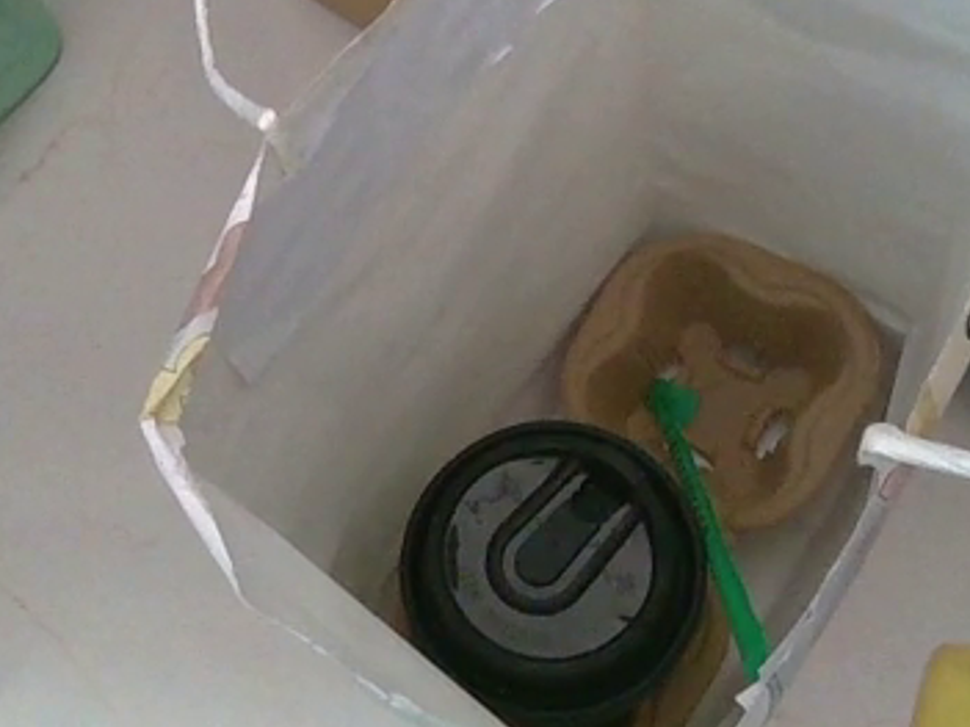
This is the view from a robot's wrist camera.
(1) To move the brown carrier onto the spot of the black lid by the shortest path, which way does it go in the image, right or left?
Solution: left
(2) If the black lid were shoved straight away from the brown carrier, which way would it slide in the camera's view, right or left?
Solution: left
